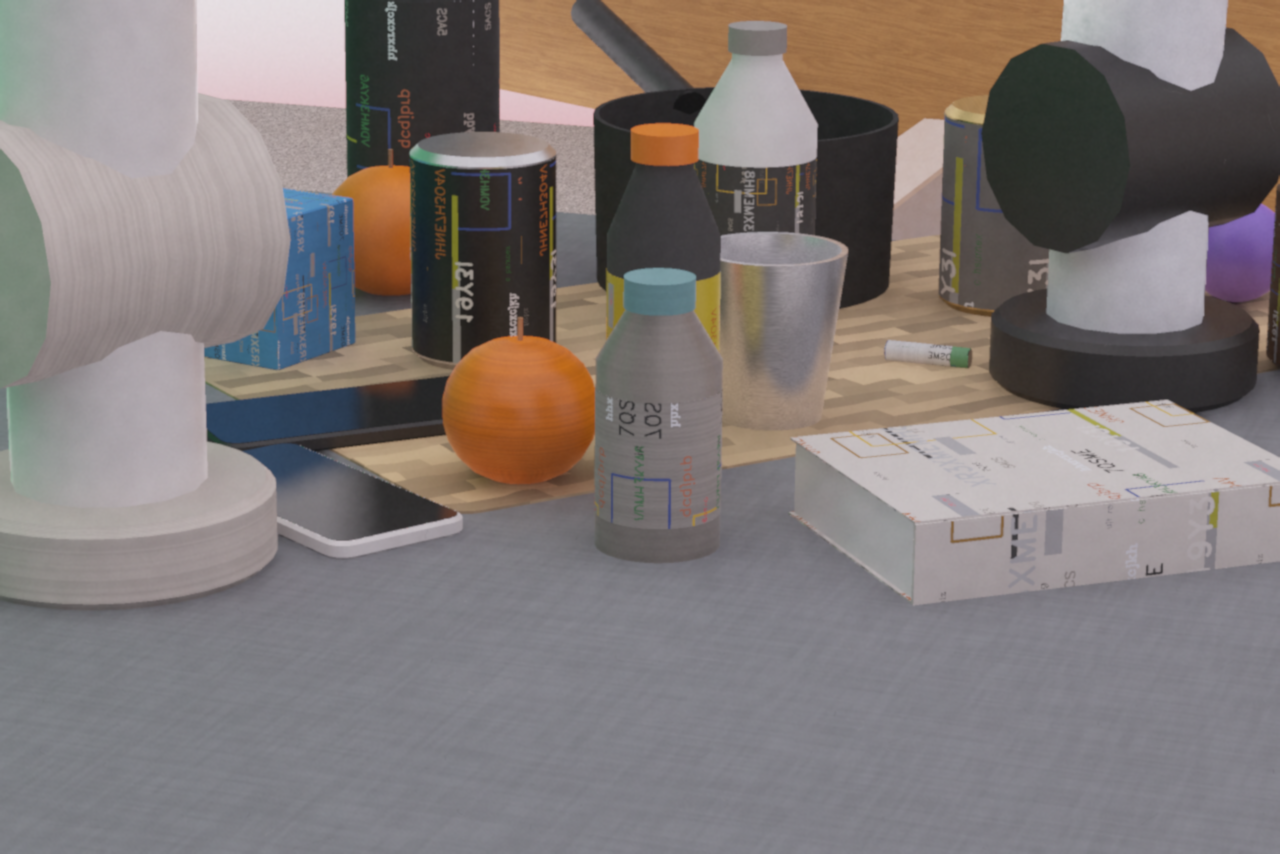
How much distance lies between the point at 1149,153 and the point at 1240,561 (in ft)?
0.839

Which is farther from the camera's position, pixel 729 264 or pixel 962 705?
pixel 729 264

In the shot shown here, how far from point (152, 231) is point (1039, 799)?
1.370 feet

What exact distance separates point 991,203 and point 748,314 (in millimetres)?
263

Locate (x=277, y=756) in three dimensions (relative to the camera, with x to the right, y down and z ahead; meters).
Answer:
(-0.128, 0.116, 1.149)

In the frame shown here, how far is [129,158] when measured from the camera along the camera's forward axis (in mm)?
1273

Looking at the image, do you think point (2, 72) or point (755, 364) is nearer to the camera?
point (2, 72)

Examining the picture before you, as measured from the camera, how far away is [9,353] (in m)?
1.278

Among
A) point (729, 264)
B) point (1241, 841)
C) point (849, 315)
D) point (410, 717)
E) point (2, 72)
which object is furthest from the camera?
point (849, 315)

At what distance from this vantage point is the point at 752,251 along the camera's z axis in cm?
157.8

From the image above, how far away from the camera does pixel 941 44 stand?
6038mm

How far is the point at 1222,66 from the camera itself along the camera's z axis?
1.577 metres

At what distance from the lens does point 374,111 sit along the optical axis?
5.997ft

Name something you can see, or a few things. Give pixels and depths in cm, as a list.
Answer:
- phone [348,506]: 140.2 cm
- ball [1241,257]: 176.4 cm

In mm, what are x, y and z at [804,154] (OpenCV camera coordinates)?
(84, -139, 1658)

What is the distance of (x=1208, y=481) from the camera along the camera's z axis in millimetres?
1357

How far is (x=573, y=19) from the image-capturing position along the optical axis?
202.2 centimetres

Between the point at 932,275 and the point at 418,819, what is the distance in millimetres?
822
